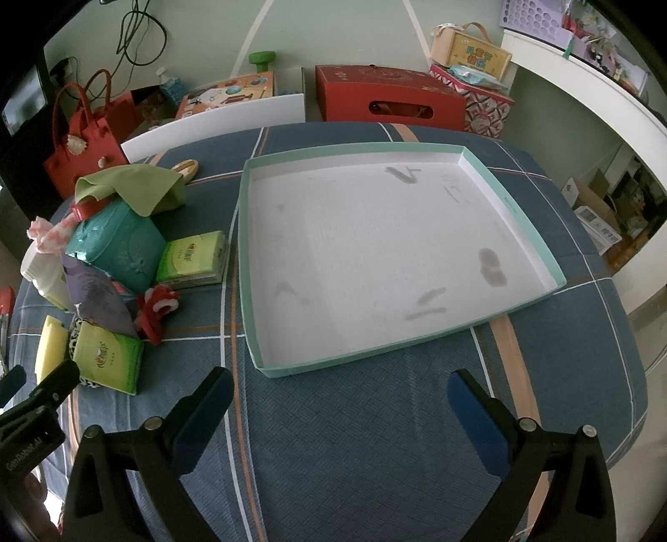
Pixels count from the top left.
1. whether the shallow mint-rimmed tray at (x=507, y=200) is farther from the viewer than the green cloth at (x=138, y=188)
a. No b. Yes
b
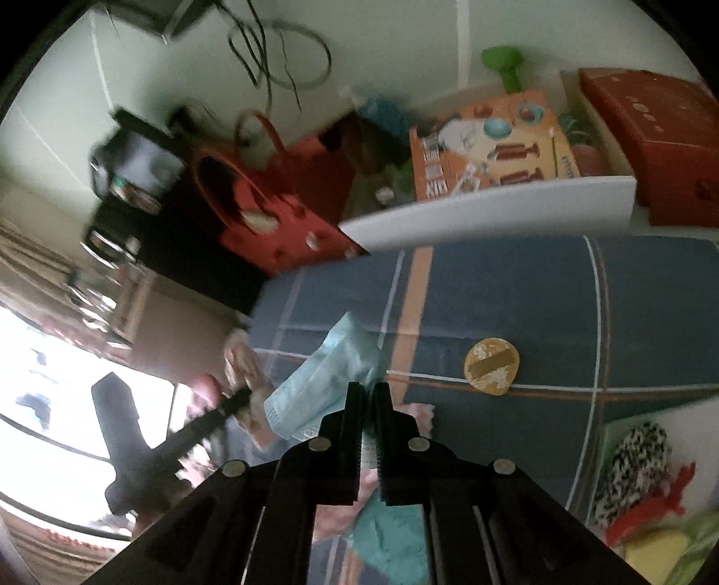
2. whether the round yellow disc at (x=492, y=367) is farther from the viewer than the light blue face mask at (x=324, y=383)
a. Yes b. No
a
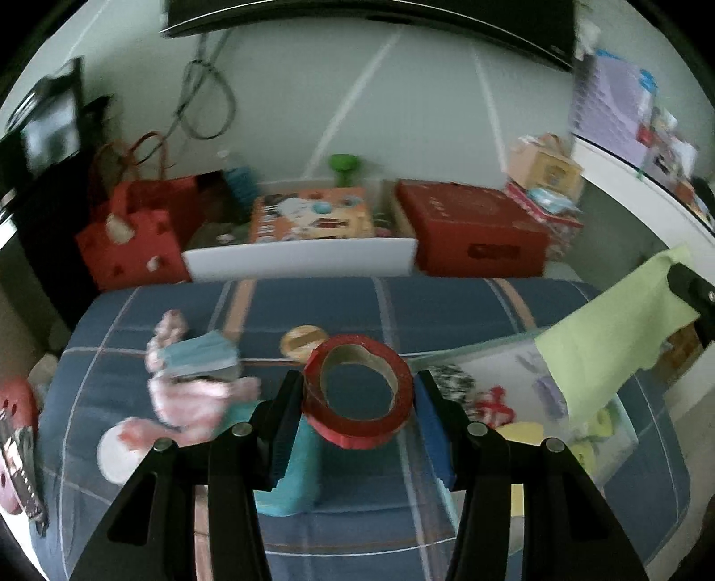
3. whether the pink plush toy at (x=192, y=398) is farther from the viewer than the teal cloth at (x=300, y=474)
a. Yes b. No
a
